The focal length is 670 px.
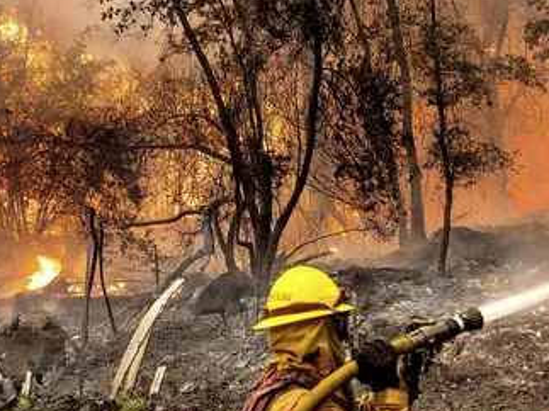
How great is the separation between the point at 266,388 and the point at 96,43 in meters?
45.6

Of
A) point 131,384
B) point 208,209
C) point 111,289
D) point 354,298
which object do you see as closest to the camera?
point 131,384

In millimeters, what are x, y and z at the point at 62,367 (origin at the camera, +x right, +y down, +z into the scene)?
(-3914, 2982, 12743)

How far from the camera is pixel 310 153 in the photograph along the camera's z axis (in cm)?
1462

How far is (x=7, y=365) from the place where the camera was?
40.3ft

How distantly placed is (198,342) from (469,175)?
6889 millimetres

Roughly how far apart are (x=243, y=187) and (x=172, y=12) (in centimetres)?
441

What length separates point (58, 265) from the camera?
27876 millimetres

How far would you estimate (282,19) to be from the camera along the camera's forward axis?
14.6 meters

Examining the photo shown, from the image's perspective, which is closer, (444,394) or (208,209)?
(444,394)

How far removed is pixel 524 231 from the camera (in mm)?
20590

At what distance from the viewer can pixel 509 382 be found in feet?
29.2

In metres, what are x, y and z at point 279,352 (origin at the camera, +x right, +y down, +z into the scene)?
(0.02, 0.64, 2.98)

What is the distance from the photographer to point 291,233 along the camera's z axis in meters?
41.5

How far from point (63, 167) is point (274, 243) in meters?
5.68

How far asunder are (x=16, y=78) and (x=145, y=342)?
29464 mm

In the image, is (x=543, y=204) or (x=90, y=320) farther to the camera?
(x=543, y=204)

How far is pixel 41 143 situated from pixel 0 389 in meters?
6.71

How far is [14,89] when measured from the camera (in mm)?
36360

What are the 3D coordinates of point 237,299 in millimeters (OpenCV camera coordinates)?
(-849, 2147, 15606)

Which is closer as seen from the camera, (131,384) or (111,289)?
(131,384)

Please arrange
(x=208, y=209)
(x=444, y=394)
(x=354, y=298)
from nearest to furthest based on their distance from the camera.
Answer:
1. (x=444, y=394)
2. (x=354, y=298)
3. (x=208, y=209)

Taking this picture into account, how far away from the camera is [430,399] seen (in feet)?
29.2
